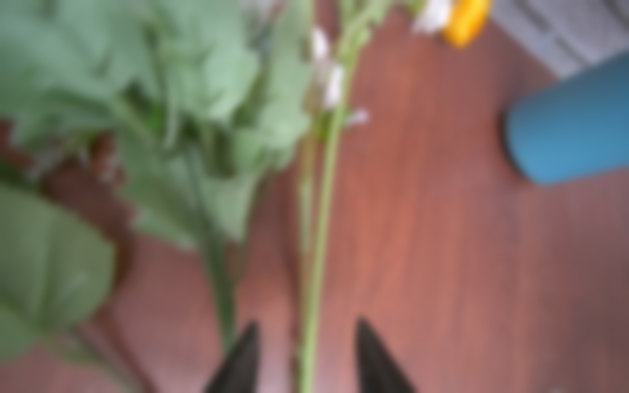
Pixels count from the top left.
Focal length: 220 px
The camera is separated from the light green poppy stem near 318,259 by 141 millimeters.
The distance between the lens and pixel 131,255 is 127 millimeters.
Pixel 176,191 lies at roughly 108 millimeters from the camera.
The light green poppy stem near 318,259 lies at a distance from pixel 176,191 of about 87 millimeters.
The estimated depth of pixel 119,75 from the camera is 83 millimeters.
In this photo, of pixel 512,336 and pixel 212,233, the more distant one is pixel 512,336.
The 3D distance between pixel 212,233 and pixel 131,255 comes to 56 millimeters.
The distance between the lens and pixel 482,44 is 278 millimeters.
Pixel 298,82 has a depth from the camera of 106 millimeters.
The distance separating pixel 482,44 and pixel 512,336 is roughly 317 millimeters.
